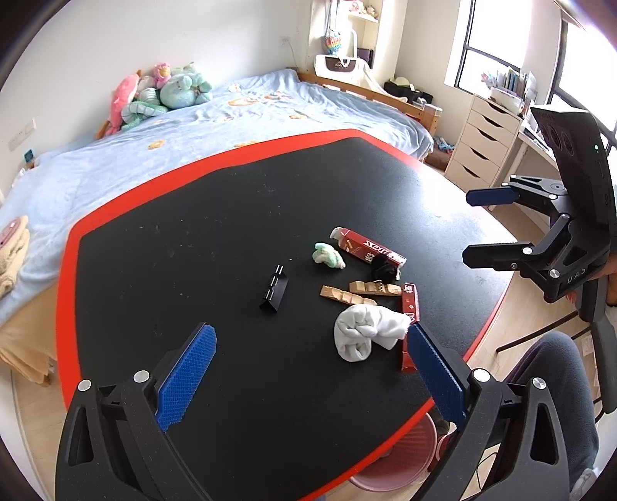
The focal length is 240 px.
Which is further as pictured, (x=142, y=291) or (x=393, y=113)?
(x=393, y=113)

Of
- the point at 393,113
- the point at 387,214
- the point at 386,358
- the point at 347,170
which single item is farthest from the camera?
the point at 393,113

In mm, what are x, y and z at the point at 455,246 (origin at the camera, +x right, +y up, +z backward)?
(212, 22, -303)

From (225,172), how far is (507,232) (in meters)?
0.547

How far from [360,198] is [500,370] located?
2.811 feet

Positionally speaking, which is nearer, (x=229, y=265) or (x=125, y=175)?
(x=229, y=265)

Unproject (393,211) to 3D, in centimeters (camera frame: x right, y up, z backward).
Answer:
(12.4, 7.4, -33.7)

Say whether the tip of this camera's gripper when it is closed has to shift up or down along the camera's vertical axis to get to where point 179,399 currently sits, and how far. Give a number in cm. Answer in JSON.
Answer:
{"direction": "down", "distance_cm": 1.7}

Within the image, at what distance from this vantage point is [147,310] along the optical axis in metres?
0.208

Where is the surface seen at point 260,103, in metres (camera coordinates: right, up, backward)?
(-0.237, 0.742, -0.917)

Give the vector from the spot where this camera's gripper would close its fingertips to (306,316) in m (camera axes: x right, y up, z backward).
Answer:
(-0.005, -0.018, -0.094)

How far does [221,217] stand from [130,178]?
0.436m

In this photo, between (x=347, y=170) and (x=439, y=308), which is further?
(x=347, y=170)

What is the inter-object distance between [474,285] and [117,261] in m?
0.479

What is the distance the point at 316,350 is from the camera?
204 millimetres

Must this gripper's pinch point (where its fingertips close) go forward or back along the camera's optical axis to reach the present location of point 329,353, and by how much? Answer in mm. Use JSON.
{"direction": "forward", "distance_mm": 72}

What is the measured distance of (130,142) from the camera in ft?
2.133

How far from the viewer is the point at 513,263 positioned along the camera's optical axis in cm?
11.1

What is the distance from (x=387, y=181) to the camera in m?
0.393

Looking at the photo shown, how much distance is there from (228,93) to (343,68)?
2.714ft

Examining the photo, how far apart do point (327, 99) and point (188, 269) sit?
114.1cm

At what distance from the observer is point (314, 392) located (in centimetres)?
17.9

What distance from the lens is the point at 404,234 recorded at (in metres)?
0.309

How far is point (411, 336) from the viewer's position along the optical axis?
104 millimetres

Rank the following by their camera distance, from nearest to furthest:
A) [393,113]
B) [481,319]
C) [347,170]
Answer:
[481,319]
[347,170]
[393,113]

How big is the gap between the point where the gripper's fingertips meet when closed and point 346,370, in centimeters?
9.4

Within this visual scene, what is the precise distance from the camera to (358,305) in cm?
18.6
